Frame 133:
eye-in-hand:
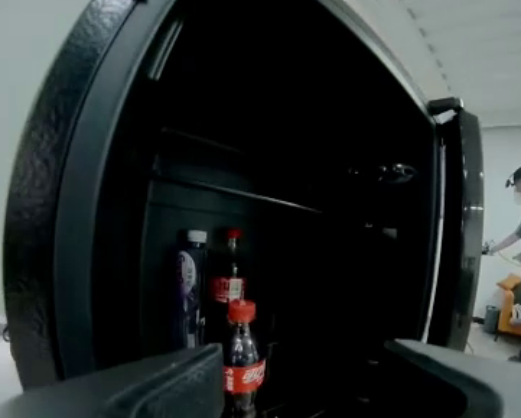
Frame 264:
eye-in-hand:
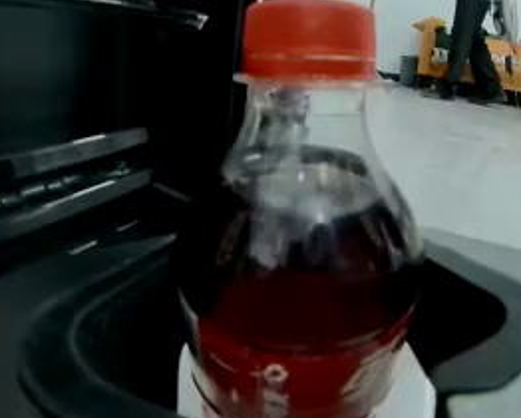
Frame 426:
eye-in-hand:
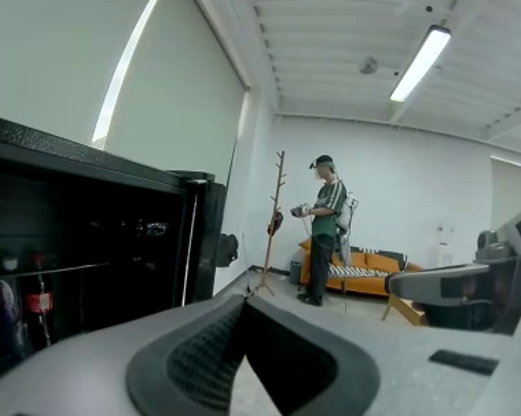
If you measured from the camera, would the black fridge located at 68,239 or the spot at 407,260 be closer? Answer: The black fridge located at 68,239 is nearer the lens.
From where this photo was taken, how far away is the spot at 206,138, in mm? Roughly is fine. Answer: Roughly 1783 mm.
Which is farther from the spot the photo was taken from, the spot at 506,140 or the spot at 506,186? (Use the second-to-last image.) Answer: The spot at 506,140 is more distant.
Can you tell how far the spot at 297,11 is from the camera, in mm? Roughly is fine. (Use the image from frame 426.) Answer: 1504 mm, roughly.
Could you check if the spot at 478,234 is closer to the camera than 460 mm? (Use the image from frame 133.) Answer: yes
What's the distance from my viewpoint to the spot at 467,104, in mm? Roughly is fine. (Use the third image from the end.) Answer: It's 2067 mm away.
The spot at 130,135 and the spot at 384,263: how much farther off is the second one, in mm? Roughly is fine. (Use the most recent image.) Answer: 1877 mm, approximately.
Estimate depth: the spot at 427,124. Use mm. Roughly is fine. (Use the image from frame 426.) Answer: It's 2916 mm away.
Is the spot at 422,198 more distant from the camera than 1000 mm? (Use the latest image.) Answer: yes
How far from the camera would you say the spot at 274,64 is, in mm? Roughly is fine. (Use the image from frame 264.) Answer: It's about 78 mm away.
